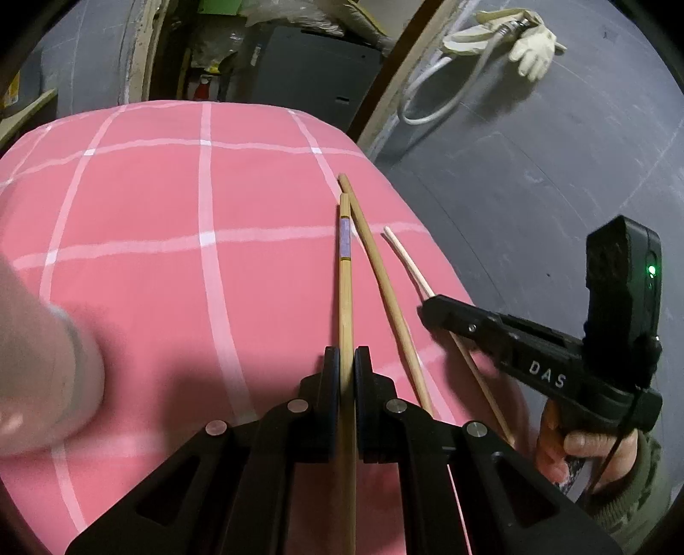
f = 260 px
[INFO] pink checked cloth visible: yes
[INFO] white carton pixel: can't see any white carton
